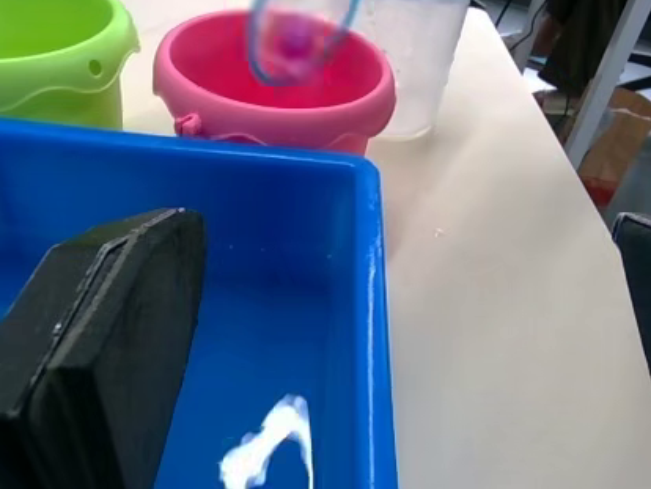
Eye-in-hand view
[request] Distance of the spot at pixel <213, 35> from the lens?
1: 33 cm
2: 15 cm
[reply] 1: 33 cm
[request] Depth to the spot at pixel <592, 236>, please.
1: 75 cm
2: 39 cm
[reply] 2: 39 cm
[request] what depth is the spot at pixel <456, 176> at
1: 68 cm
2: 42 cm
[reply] 2: 42 cm
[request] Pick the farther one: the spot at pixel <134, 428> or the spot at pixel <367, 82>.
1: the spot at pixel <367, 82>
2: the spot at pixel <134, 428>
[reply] 1: the spot at pixel <367, 82>
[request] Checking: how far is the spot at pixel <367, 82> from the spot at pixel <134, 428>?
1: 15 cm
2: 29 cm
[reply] 2: 29 cm
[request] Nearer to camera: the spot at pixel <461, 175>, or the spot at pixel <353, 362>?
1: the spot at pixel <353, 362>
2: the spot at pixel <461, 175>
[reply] 1: the spot at pixel <353, 362>
